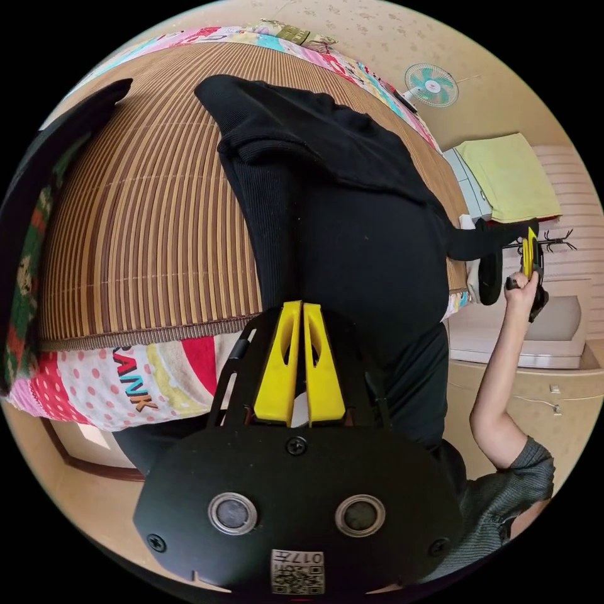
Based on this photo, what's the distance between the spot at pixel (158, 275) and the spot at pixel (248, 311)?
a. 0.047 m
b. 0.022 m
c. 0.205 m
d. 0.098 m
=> d
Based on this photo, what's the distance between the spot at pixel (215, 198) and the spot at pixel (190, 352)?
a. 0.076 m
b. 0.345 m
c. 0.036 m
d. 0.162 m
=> d
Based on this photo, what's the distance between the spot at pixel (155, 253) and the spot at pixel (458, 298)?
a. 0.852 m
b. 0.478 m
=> a
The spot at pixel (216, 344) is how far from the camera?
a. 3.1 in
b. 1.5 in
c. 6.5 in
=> c
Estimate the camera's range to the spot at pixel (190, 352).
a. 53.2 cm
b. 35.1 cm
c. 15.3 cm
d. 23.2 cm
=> c
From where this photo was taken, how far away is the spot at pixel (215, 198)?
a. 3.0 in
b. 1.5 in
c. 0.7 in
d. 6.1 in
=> d
